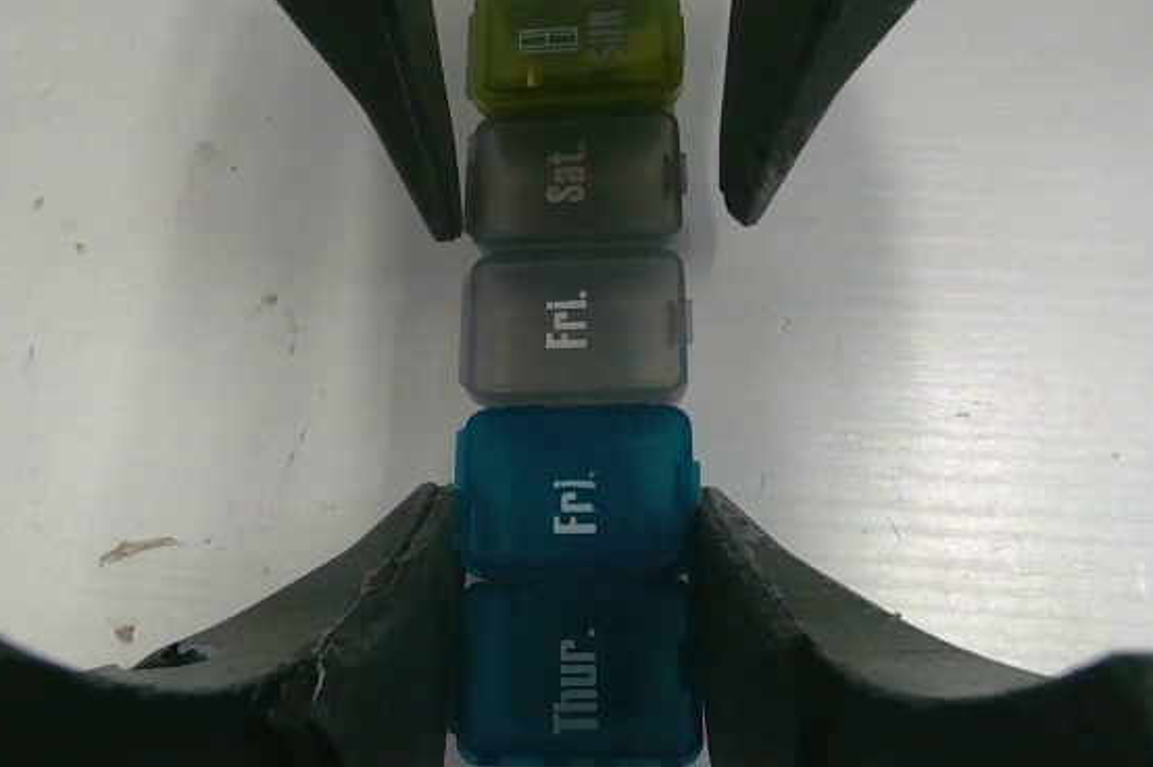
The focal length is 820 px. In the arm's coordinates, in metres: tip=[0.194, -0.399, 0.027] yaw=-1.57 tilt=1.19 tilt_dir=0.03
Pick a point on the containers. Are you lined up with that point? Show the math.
Containers: pixel (574, 328)
Going straight down, the gripper lands at: (578, 507)
Gap right in the picture: about 0.001 m
Gap up in the picture: about 0.028 m
Picture right, in the arm's axes = (cos(yaw), sin(yaw)) = (cos(-1.57), sin(-1.57)) = (0.001, -1.000)
Picture up, in the arm's axes = (-sin(yaw), cos(yaw)) = (1.000, 0.001)
Move = gap right * picture right + gap up * picture up = 0.001 * (0.001, -1.000) + 0.028 * (1.000, 0.001) = (0.028, -0.001) m
Target = tip + move = (0.194, -0.399) + (0.028, -0.001) = (0.222, -0.400) m
Distance to move = sqrt(0.028^2 + (-0.001)^2) = 0.028 m
Lined up (within 0.02 m)? 0.028 >= 0.02, so no
